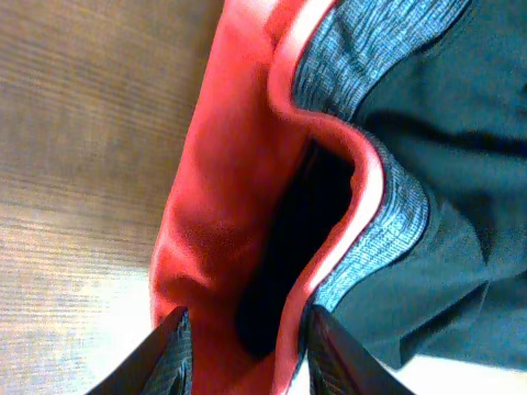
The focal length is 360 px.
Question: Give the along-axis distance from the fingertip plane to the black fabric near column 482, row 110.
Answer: 0.100 m.

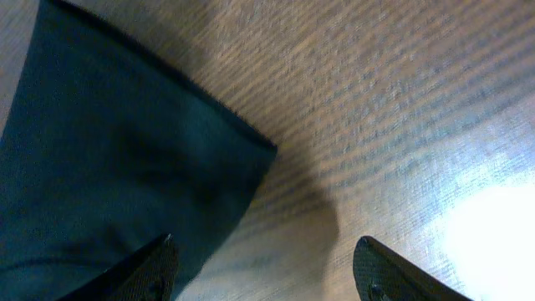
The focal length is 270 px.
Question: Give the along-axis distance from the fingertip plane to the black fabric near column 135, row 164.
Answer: 0.043 m.

